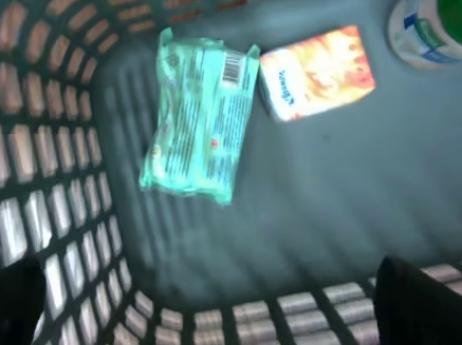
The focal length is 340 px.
From the middle of the image, which direction, right or left, should a sideways sweep go so that it reaches the border having never met the green-capped bottle at 460,7?
Answer:
left
If someone looks at this photo as it is, which side, right or left, should they search for the orange packet at 317,71?
Answer:
right
Split the photo with one vertical cut so the green packet at 200,113 and the green-capped bottle at 460,7 land in different parts: is the green packet at 200,113 in the right or left part?
Answer:
left
If the green packet at 200,113 tows the orange packet at 317,71 behind it, which way is the pair heading in the image, right or left?
Answer:
left
